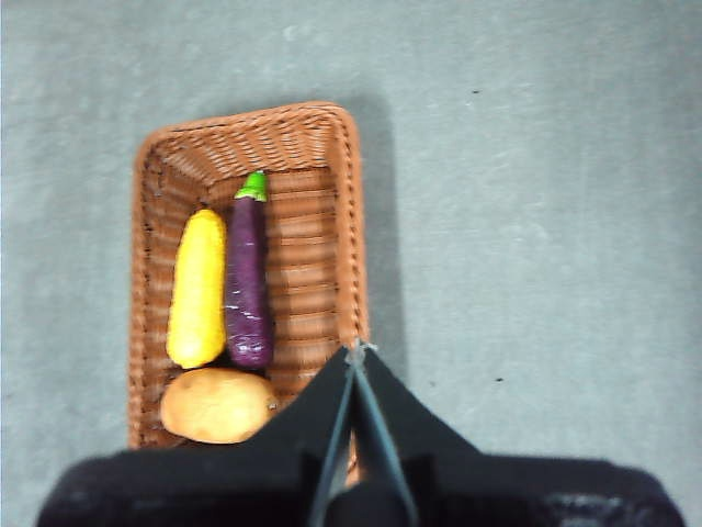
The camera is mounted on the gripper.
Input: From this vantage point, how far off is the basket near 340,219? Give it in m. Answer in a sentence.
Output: In camera coordinates, the basket near 340,219 has a depth of 0.405 meters.
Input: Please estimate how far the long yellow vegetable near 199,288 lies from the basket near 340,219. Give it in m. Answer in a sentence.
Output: The basket near 340,219 lies at a distance from the long yellow vegetable near 199,288 of about 0.127 meters.
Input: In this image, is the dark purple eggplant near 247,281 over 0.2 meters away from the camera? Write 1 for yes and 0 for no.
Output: 1
